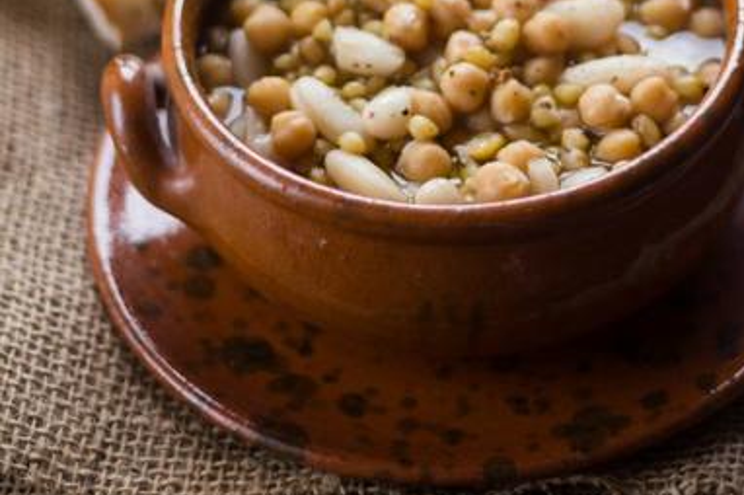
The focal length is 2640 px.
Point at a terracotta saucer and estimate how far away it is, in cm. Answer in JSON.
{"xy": [493, 392], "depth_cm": 56.8}
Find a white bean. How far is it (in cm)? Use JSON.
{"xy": [614, 71], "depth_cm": 58.6}
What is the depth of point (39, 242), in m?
0.629
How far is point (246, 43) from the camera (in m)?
0.603
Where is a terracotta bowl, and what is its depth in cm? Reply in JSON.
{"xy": [472, 242], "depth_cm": 54.0}
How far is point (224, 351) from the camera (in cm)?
57.8
